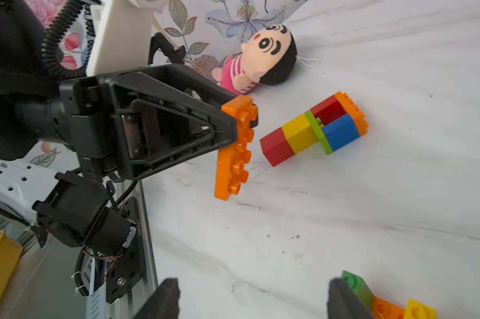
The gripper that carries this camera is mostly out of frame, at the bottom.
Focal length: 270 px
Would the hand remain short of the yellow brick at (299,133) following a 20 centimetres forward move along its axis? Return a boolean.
True
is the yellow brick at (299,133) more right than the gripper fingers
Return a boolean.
True
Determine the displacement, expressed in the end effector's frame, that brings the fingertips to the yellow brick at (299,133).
6.3 centimetres to the right / 6.6 centimetres down / 27.9 centimetres forward
